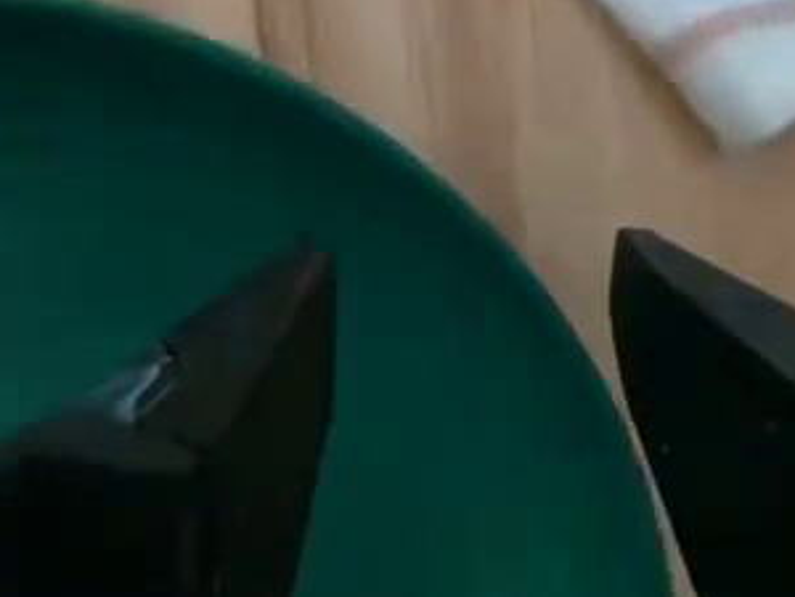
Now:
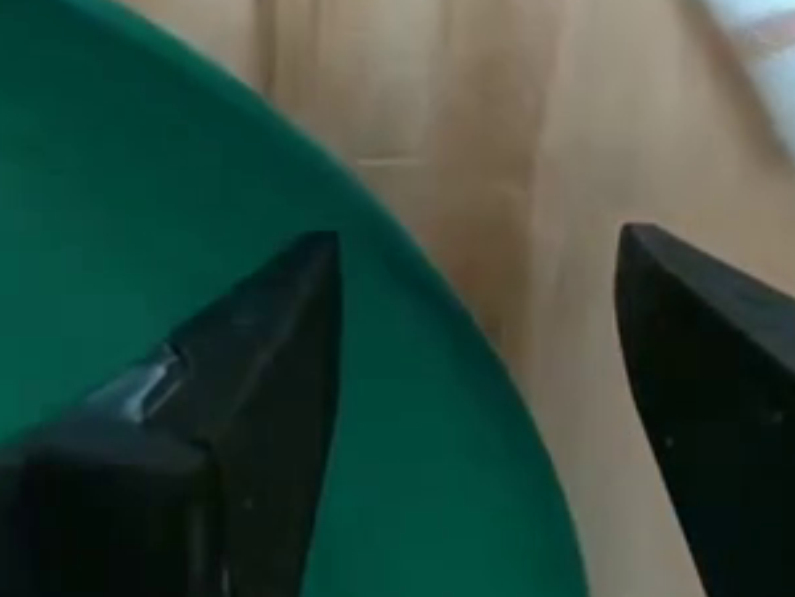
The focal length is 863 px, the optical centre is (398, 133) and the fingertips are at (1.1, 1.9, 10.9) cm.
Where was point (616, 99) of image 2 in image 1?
[568, 120]
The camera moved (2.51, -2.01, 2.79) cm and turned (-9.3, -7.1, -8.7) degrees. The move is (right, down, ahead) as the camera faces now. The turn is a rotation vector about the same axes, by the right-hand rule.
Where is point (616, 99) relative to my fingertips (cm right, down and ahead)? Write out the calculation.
Match in image 1: (568, 120)
Lens distortion: small
Without the rotation = (568, 120) rotated by (9.3, 7.1, 8.7) degrees = (696, 12)
Shift in y = 12 - 99 = -87 px
Pixels from centre = 12 - 133 = -121 px
Depth = (focal length * move down - pixels from centre * move ahead) / shift = (863 * (-2.01) - (-121) * 2.79) / (-87) = (-1734.63 - (-337.59)) / (-87) = -1397.04 / (-87) = 16.1 cm
Right of the camera = (x - centre x) * depth / focal length = (616 - 398) * 16.1 / 863 = 4.1 cm
Down from the camera = (y - centre y) * depth / focal length = (99 - 133) * 16.1 / 863 = -0.6 cm
Offset = (right, down, depth) - fingertips = (4.1, -0.6, 16.1) - (1.1, 1.9, 10.9) = (3.0, -2.5, 5.2) cm
Between the fingers? no
